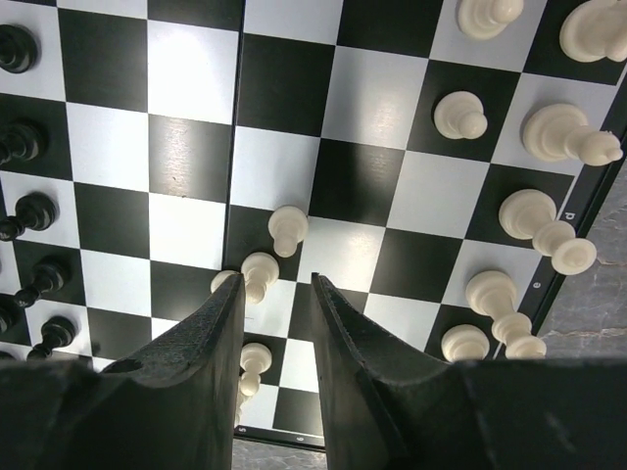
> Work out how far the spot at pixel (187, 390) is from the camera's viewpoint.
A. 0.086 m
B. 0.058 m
B. 0.058 m
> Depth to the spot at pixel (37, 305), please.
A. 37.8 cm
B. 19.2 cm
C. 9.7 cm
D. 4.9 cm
B. 19.2 cm
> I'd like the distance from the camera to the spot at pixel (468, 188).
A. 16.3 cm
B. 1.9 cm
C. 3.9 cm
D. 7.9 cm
A. 16.3 cm
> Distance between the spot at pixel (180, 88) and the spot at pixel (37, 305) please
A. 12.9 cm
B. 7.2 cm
A. 12.9 cm
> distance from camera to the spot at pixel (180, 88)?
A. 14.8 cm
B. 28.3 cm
A. 14.8 cm
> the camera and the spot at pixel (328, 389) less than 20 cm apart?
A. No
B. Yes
B. Yes
